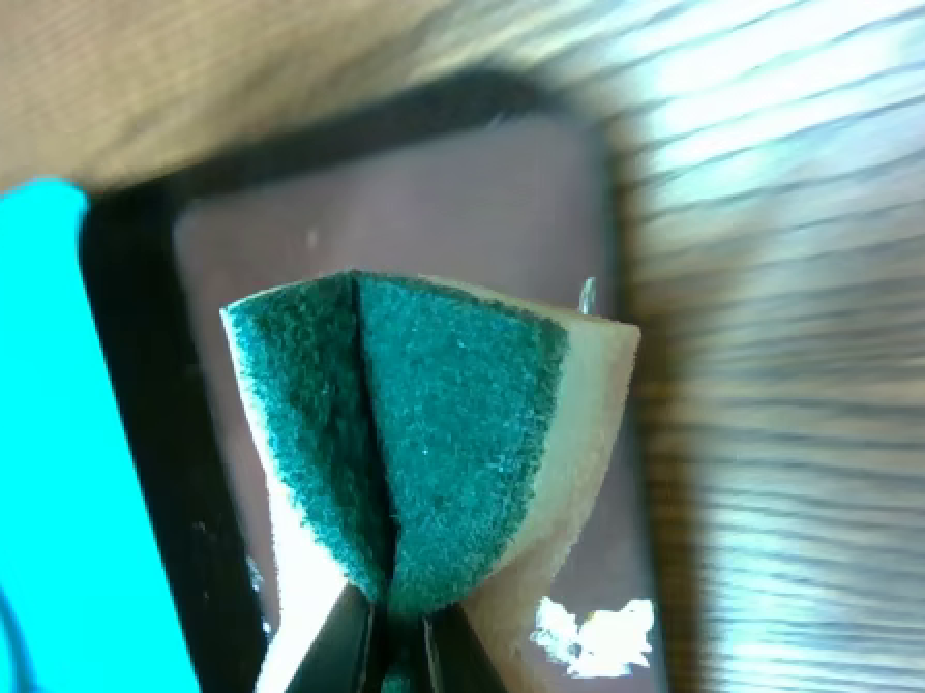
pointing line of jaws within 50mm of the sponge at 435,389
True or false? true
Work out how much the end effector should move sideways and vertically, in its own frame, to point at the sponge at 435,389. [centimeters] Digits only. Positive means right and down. 0.5, -3.2
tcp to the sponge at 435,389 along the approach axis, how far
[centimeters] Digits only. 0.6
